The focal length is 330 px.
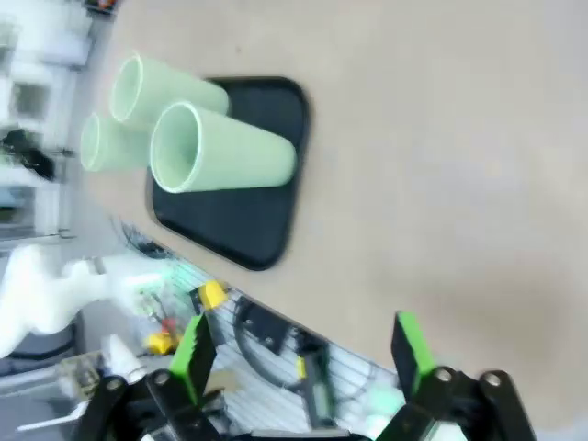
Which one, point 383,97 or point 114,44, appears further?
point 114,44

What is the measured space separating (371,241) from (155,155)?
253 mm

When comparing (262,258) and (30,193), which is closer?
(262,258)

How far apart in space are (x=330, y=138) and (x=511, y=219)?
0.732 feet

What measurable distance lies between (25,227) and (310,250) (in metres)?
4.17

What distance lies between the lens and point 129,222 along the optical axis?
685 millimetres

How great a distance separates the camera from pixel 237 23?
1.512 feet

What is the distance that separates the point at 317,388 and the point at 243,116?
46.9 centimetres

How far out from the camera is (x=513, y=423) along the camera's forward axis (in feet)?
0.23

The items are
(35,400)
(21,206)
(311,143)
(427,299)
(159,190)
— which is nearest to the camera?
(427,299)

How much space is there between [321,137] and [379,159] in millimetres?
81

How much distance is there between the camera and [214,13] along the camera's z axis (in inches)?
19.36

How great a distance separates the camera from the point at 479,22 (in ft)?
0.89

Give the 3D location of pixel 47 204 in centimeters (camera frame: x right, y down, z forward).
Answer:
(-299.4, -30.6, 324.2)

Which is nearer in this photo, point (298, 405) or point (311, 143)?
point (311, 143)

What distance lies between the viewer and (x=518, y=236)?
272 mm

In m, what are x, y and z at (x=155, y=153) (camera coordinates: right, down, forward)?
(-0.148, -0.081, 0.327)

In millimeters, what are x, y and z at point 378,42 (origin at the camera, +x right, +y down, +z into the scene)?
(97, -219, 340)

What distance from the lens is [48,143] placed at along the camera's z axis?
3041 mm

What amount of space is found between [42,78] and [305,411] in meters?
4.17

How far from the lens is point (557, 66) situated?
23.0cm

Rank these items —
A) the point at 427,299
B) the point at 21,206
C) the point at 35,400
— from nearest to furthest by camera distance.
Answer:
the point at 427,299
the point at 35,400
the point at 21,206

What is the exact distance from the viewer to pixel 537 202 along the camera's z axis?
259 millimetres
